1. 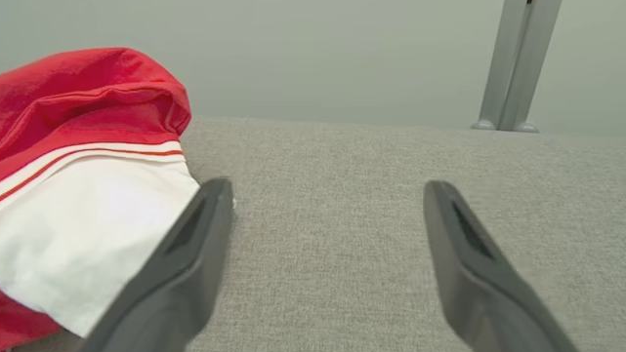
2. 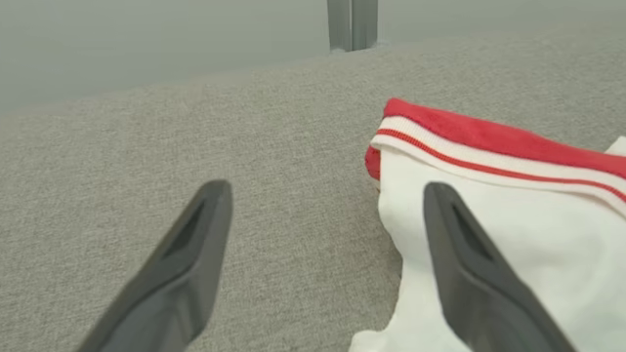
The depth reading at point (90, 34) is 61 cm.
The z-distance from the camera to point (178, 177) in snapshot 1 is 29 cm.
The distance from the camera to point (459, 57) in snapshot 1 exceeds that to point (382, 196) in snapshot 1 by 36 cm.
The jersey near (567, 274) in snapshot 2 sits 15 cm from the camera.
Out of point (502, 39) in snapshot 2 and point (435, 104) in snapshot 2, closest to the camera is point (435, 104) in snapshot 2.
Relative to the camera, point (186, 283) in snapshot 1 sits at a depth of 8 cm.
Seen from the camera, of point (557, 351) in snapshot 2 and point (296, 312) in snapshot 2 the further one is point (296, 312) in snapshot 2.
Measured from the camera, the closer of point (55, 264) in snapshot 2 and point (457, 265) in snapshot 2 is point (457, 265) in snapshot 2.
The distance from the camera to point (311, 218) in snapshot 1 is 31 cm.
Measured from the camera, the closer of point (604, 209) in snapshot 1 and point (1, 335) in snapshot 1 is point (1, 335) in snapshot 1.
